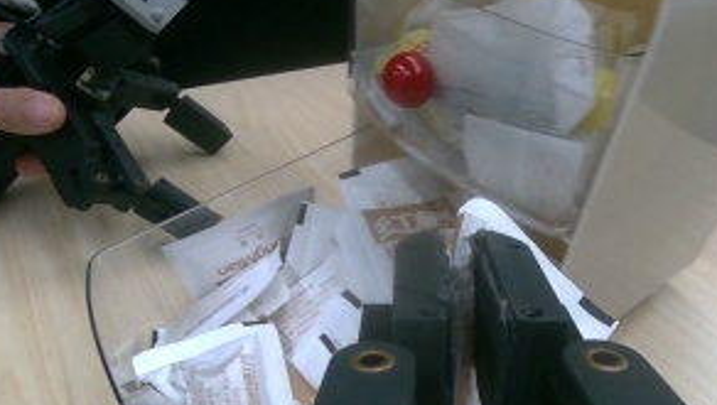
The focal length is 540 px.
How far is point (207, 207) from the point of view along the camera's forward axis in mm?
227

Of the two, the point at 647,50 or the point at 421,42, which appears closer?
the point at 647,50

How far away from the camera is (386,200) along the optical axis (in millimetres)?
240

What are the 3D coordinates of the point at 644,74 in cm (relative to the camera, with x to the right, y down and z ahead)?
(7.1, -3.2, 12.9)

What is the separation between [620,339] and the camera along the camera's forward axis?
26.2 centimetres

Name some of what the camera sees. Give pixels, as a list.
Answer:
- white sachet (484,224)

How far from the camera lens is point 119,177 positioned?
279 mm

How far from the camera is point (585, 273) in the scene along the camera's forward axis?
183 mm

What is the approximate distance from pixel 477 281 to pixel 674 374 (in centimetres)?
21.2

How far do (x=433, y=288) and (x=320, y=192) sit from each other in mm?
163

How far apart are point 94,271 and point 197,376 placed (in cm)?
6.2

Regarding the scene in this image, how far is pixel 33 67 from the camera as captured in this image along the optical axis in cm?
27.0

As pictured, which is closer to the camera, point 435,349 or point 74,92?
point 435,349

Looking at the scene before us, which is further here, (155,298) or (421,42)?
(155,298)

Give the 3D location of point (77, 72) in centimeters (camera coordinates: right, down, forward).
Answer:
(-14.0, -6.5, 28.6)

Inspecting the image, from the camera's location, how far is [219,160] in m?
0.381

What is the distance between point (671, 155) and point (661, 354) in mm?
134

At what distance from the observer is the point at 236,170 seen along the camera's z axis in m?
0.372
